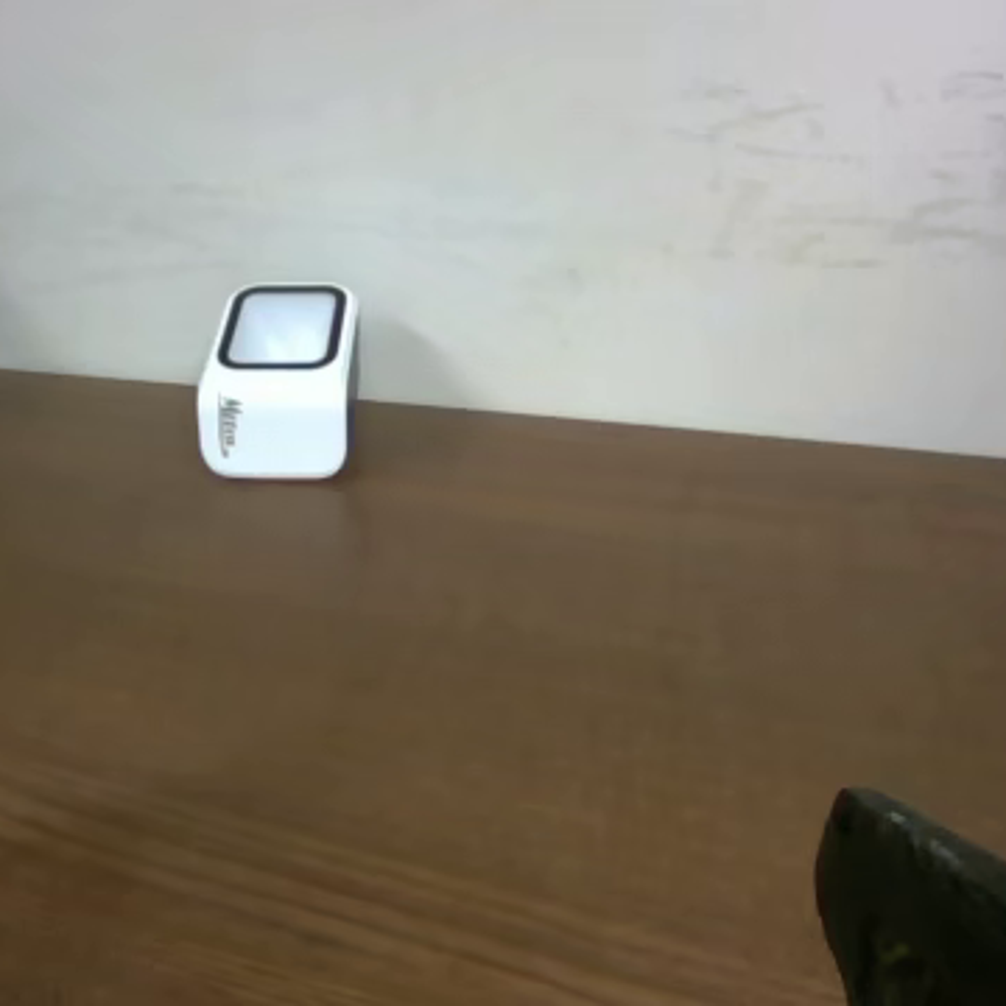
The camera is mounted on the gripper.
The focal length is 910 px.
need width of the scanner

My estimate is 3.7 in.

